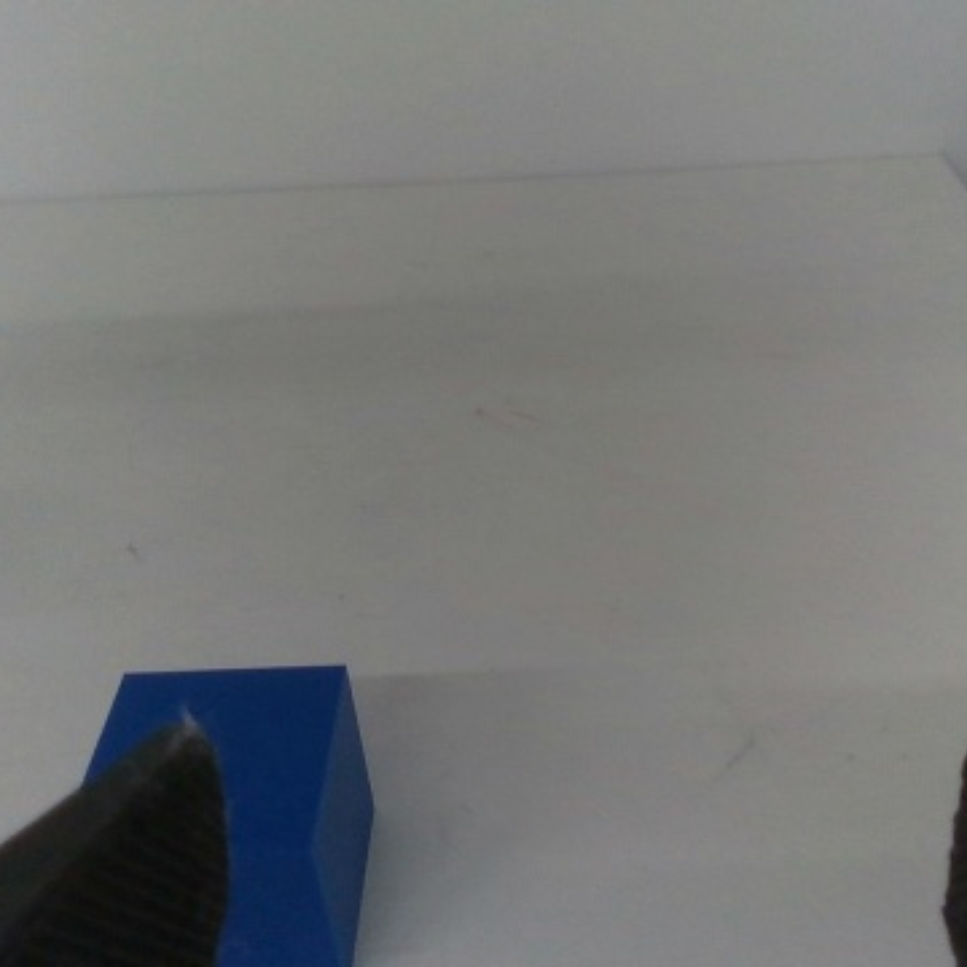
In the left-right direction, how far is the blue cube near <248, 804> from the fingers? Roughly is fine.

Left by 6 centimetres

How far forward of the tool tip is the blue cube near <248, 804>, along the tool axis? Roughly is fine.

11 centimetres

